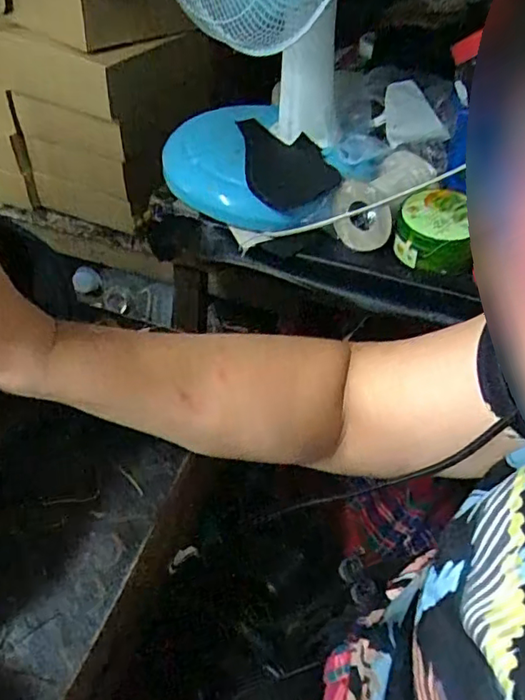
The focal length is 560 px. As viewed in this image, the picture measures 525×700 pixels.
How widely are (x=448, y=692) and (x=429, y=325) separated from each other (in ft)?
1.555

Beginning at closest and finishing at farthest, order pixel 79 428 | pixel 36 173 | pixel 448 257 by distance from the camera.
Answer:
pixel 79 428, pixel 448 257, pixel 36 173

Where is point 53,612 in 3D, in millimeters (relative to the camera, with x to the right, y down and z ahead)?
(-108, 136, 295)

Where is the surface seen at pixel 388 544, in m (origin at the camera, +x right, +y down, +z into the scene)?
(0.105, 0.163, 0.472)

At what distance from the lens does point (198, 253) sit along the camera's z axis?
0.739 m

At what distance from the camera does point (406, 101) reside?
2.591 ft

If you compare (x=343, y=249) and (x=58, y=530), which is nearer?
(x=58, y=530)

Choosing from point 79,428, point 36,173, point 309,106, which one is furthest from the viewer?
point 36,173

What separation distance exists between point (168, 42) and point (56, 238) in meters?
0.433

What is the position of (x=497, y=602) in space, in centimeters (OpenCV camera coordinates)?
(9.9, 10.6, 23.7)

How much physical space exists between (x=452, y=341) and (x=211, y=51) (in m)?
0.684

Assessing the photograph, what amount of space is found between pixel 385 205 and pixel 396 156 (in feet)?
0.371

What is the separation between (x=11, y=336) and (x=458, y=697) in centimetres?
25.6

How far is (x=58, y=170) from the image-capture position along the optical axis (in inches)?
37.98

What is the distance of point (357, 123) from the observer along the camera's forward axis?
2.535 feet

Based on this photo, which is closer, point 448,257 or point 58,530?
point 58,530

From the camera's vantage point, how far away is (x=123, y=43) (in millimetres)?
803

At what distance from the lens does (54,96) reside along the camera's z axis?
0.826m

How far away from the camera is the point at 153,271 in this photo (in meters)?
1.040

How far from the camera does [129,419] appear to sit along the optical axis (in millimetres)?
330

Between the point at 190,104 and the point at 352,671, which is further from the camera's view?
the point at 190,104

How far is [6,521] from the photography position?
12.62 inches
